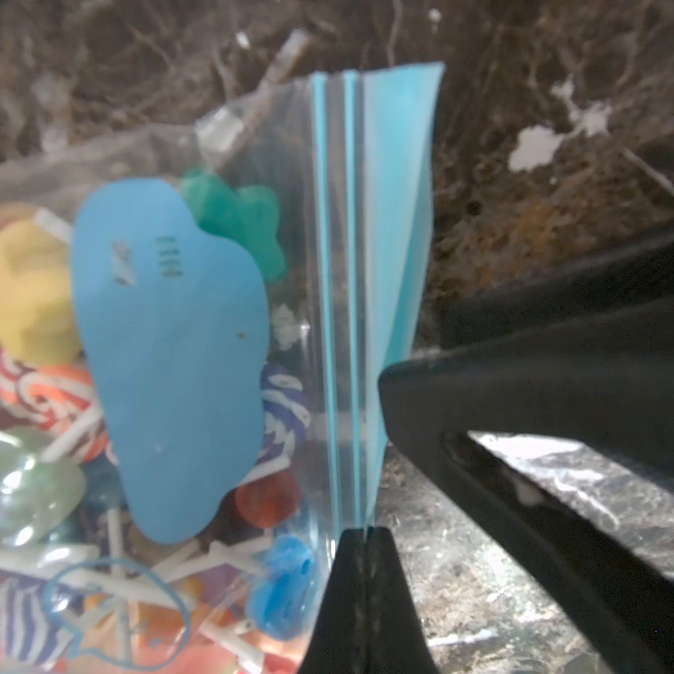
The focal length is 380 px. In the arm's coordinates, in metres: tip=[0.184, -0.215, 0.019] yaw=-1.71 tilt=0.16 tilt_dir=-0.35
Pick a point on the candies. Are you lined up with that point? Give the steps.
Candies: pixel (22, 285)
Spot straight below the gripper: (361, 516)
Offset right in the image ≈ -0.059 m
Offset up in the image ≈ 0.065 m
Image right, in the arm's axes = (cos(yaw), sin(yaw)) = (cos(-1.71), sin(-1.71)) = (-0.139, -0.990)
Image up, in the arm's axes = (-sin(yaw), cos(yaw)) = (0.990, -0.139)
Move = offset right × image right + offset up × image up = -0.059 × (-0.139, -0.990) + 0.065 × (0.990, -0.139) = (0.073, 0.049) m
Target = tip + move = (0.184, -0.215) + (0.073, 0.049) = (0.257, -0.166) m
Length of the move = √(0.073² + 0.049²) = 0.088 m
Lined up (within 0.02 m)? 0.088 ≥ 0.02, so no
